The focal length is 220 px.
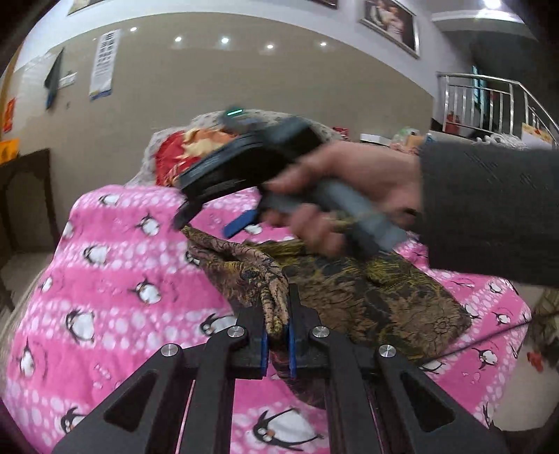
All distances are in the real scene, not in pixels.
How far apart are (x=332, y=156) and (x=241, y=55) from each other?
140.9cm

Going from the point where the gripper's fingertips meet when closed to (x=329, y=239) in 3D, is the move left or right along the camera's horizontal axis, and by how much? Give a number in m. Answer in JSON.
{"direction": "right", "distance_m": 0.036}

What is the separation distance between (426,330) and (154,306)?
1.252ft

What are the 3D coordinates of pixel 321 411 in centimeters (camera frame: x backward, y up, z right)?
(-14.4, -16.2, 3.8)

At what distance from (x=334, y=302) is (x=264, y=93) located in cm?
135.9

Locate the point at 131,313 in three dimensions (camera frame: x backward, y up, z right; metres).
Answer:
(-0.206, -0.098, -0.184)

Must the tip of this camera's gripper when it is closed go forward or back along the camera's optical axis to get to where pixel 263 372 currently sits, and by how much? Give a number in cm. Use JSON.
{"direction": "back", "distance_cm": 6.6}

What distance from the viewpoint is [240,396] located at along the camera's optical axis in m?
0.154

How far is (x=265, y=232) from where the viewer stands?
401 millimetres

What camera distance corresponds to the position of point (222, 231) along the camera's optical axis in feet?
1.236

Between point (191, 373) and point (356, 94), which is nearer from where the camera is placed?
point (191, 373)

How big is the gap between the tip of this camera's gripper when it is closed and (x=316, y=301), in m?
0.159

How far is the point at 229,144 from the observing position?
0.162 metres

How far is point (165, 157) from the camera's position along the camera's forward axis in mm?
726

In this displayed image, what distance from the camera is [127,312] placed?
8.11 inches

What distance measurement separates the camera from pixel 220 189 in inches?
7.32

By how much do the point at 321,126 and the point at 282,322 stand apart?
1256 millimetres

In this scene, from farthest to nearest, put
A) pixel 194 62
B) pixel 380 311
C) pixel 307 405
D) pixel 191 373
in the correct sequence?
pixel 194 62 > pixel 380 311 > pixel 307 405 > pixel 191 373

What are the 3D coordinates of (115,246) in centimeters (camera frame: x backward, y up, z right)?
(-28.5, -2.0, -27.7)

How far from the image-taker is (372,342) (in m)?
0.220

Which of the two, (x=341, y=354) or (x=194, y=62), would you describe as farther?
(x=194, y=62)

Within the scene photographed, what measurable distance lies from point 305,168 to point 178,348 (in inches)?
5.45

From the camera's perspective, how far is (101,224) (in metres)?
0.295

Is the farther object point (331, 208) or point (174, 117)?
point (174, 117)

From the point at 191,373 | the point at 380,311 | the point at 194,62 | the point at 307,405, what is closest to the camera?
the point at 191,373

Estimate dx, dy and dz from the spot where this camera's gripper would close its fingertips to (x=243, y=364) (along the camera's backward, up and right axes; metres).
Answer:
(0.066, -0.011, -0.012)

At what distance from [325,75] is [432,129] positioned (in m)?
1.467
